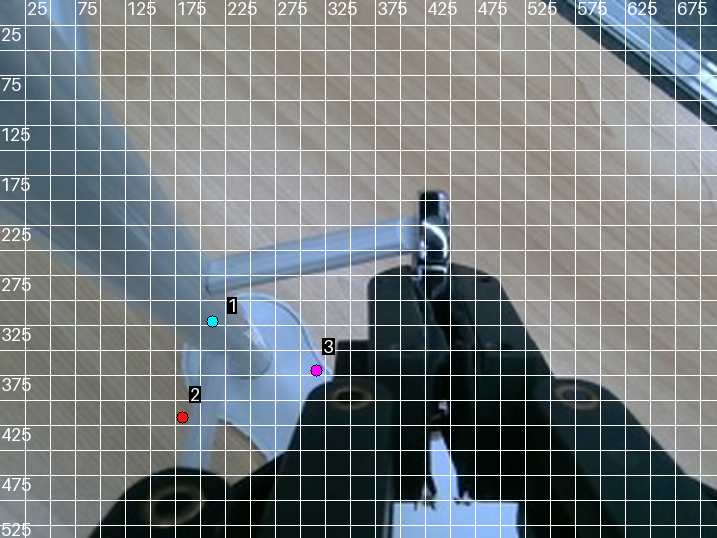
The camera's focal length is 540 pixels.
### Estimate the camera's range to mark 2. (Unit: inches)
9.8 in.

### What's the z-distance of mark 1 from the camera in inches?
Looks like 5.9 in.

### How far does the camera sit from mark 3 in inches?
Its depth is about 9.8 in.

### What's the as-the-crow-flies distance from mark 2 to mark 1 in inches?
Straight line: 4.7 in.

